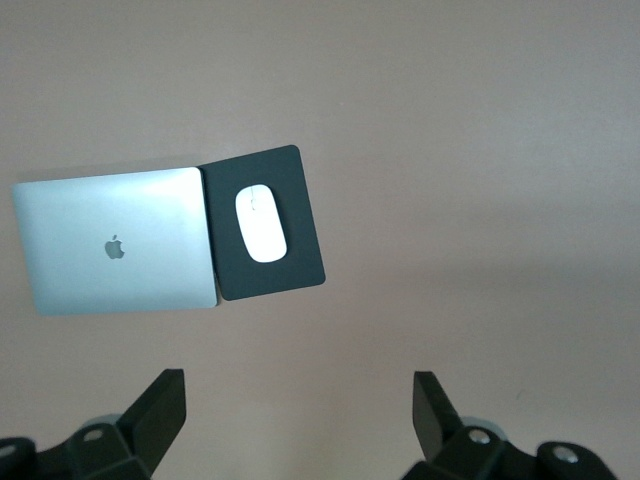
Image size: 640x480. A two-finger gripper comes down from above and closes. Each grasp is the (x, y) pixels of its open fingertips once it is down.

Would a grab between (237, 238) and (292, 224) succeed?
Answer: Yes

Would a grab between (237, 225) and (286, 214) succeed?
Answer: Yes

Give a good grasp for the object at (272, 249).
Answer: [[237, 230], [287, 217]]

